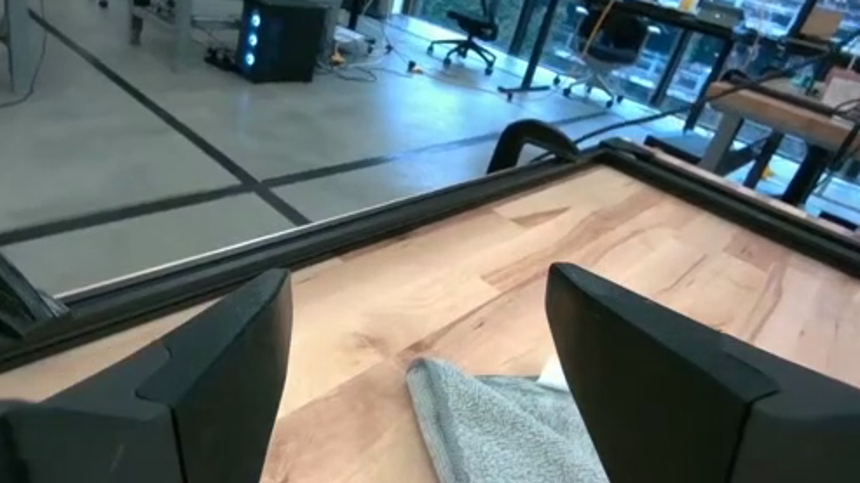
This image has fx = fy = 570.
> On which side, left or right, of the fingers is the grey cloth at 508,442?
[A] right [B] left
A
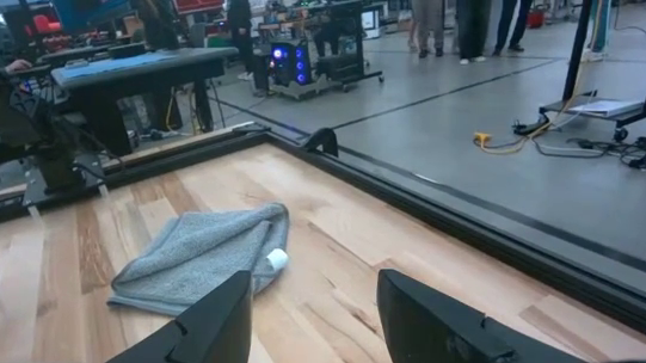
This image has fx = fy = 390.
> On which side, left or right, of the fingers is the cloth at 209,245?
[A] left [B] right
A
